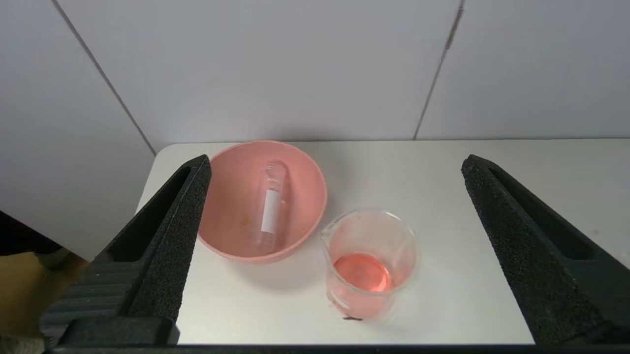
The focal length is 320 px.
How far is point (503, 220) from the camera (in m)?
0.093
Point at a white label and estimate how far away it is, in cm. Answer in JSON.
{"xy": [272, 199], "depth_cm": 36.9}
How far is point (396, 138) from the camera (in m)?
0.480
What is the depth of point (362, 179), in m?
0.441
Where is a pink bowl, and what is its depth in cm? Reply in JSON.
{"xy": [237, 163], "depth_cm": 39.2}
